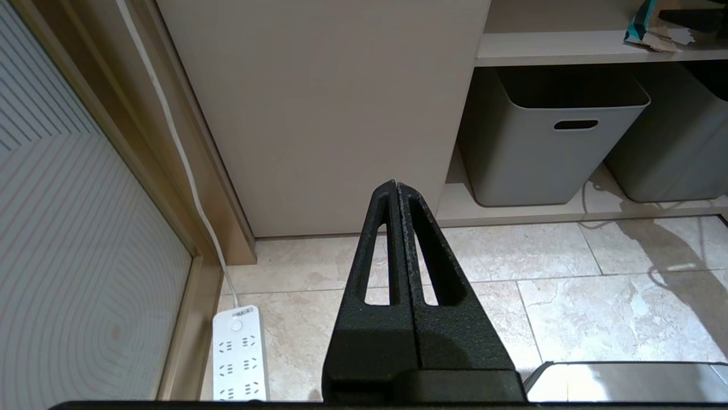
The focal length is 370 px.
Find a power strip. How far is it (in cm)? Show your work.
Location: (239, 346)
Opposite edges: (213, 353), (264, 353)
Size in pixels = 264 - 213 = 51 px
Actual size ≈ 9.5 cm
Depth = focal length × actual size / size in pixels = 370 × 9.5 / 51 = 68.9 cm
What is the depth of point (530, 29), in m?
0.581
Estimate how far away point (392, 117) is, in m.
0.587
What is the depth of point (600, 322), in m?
0.744
